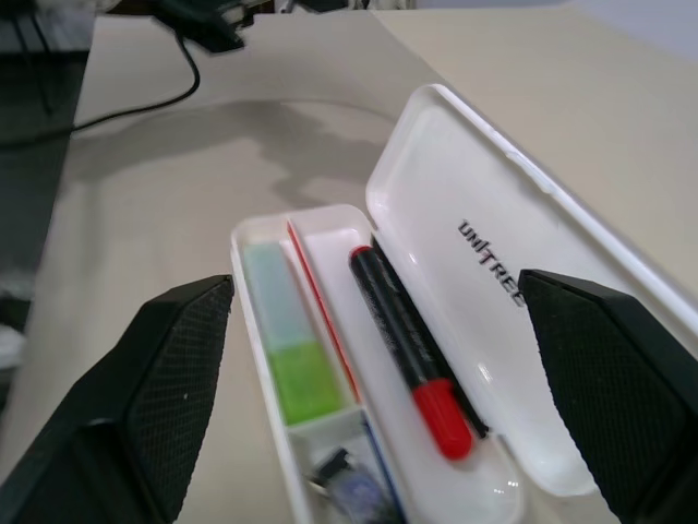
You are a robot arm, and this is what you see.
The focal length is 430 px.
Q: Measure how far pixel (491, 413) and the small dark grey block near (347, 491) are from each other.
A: Approx. 77 millimeters.
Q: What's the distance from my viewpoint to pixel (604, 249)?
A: Approx. 159 millimeters.
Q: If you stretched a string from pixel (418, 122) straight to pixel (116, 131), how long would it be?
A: Approx. 278 millimeters.
